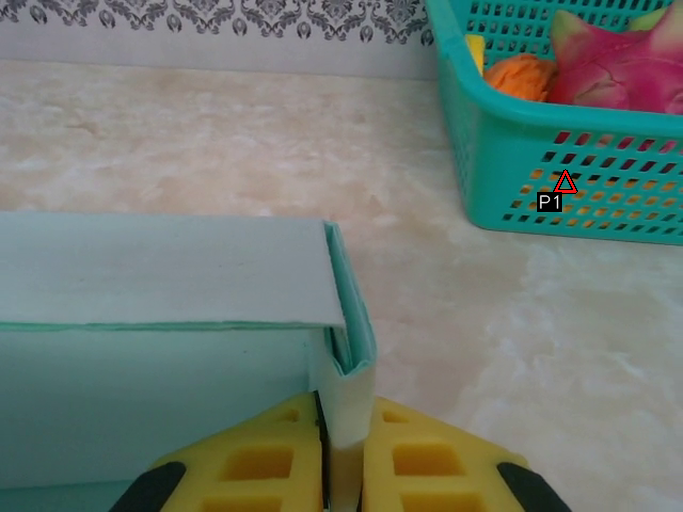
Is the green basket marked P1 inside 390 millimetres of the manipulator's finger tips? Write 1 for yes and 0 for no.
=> 1
